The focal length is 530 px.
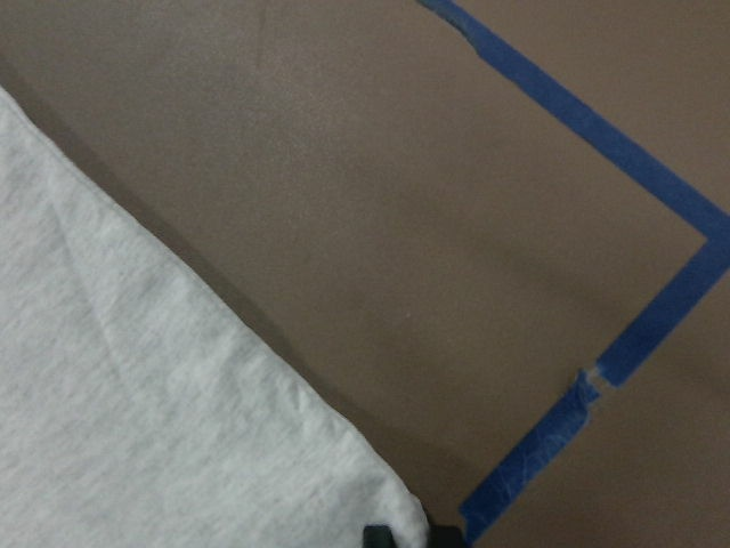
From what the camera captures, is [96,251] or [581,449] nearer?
[581,449]

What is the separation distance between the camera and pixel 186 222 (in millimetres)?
189

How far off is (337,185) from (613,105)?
0.097 meters

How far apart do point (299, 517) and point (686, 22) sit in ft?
0.676

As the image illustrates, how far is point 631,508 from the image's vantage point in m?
0.153

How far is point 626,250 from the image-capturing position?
6.59 inches

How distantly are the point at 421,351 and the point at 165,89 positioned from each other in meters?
0.137

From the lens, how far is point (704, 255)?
164mm

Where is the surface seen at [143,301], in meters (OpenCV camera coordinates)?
(-0.078, 0.010, 0.184)

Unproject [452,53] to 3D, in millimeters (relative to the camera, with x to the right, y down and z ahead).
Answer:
(31, -78, 188)

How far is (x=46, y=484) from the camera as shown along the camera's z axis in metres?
0.176

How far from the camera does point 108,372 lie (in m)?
0.181

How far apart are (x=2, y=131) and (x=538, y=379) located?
21.5 centimetres

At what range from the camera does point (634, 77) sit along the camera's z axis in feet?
0.583

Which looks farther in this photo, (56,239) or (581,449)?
(56,239)

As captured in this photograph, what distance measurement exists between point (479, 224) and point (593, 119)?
0.052m

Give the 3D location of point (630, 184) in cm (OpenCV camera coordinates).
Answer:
(8.6, -2.9, 17.1)

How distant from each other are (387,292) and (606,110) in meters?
0.096

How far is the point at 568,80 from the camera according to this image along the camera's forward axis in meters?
0.180

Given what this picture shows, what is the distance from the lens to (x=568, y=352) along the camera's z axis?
16.4 centimetres

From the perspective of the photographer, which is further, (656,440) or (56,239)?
(56,239)
